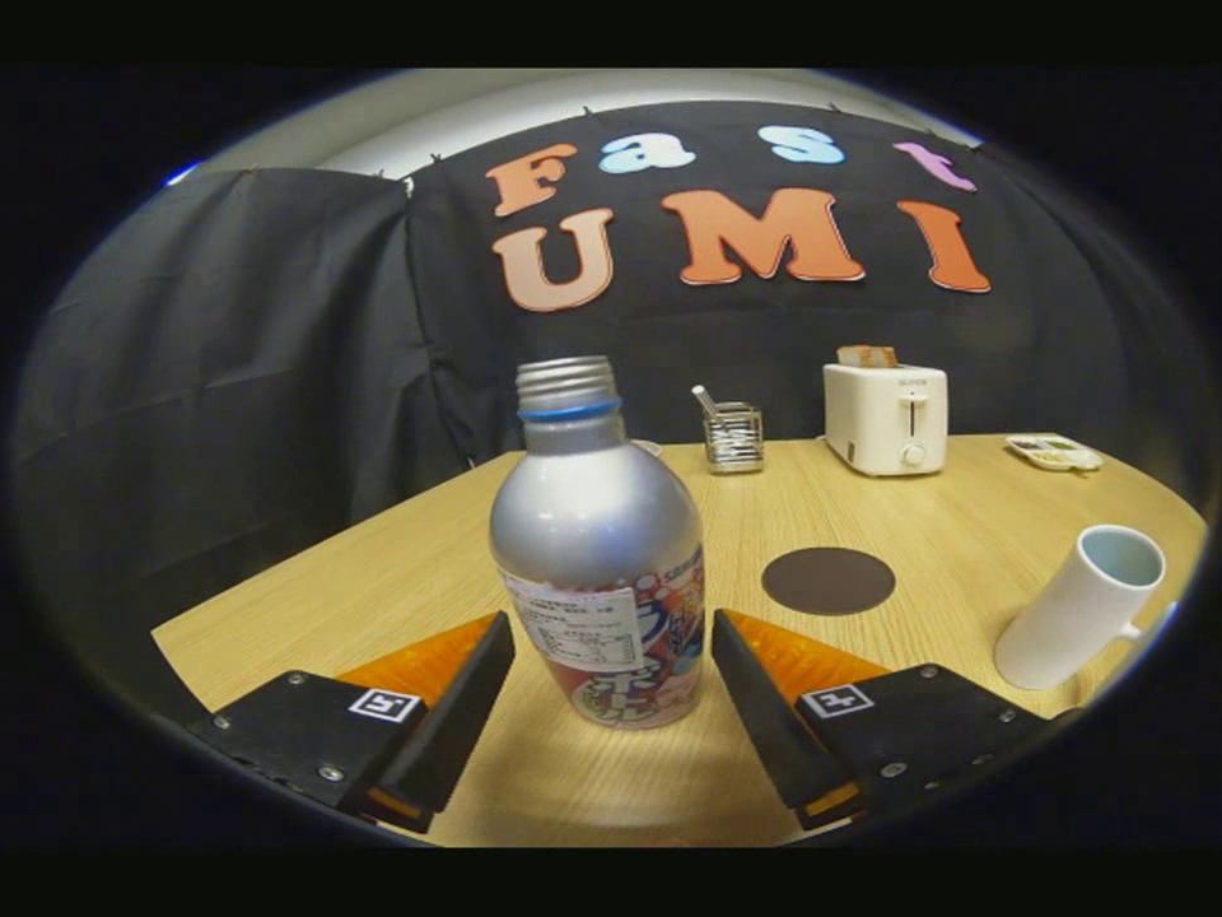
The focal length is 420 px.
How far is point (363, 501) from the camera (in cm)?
98.1
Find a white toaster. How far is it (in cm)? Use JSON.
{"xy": [885, 417], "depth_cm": 38.6}
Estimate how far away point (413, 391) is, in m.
0.999
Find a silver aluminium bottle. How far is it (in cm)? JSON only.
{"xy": [598, 535], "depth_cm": 10.8}
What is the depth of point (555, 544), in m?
0.110
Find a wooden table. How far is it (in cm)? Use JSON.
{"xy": [435, 561], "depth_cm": 39.0}
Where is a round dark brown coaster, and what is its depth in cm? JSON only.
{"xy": [828, 580], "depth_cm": 25.0}
